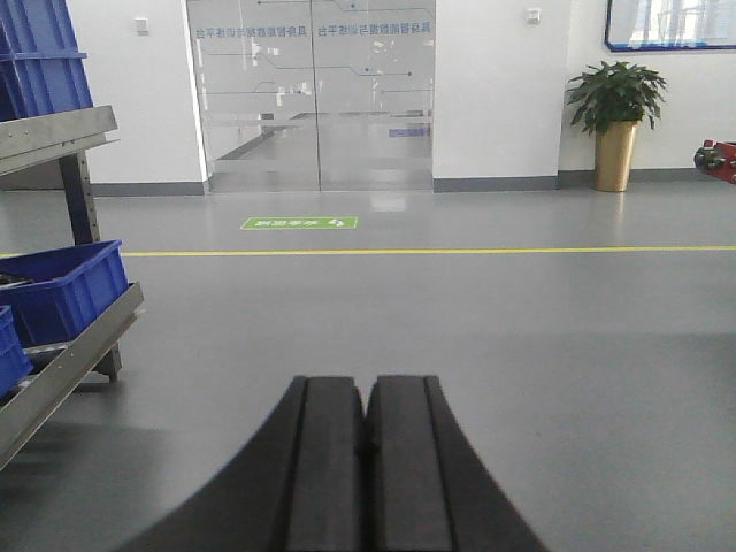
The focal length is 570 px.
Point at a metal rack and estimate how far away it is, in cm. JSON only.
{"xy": [69, 358], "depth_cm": 131.5}
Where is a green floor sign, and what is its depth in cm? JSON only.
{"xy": [300, 222], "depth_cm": 356.8}
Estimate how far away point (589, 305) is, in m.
2.326
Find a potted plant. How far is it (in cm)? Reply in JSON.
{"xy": [615, 97], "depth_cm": 384.4}
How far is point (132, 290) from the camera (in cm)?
171.6
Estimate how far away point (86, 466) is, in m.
1.484
